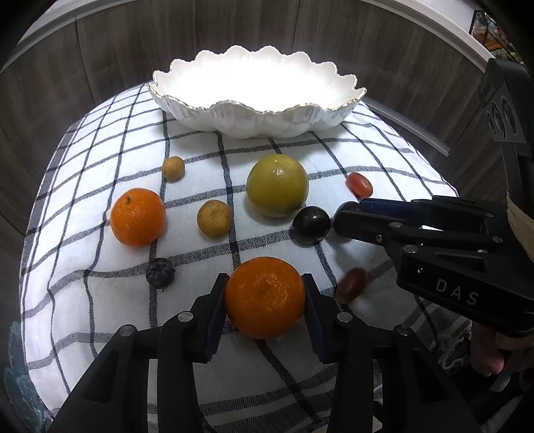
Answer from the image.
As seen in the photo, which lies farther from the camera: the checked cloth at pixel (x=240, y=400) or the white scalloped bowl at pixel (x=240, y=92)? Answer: white scalloped bowl
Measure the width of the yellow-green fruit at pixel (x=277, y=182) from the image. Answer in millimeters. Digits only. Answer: 45
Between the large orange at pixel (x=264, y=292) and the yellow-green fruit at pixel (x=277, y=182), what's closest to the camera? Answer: large orange
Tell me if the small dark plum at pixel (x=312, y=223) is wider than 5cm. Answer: No
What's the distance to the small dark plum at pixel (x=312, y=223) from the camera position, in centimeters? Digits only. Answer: 14.0
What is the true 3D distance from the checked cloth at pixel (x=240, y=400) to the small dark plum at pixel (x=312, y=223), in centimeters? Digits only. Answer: 12.9
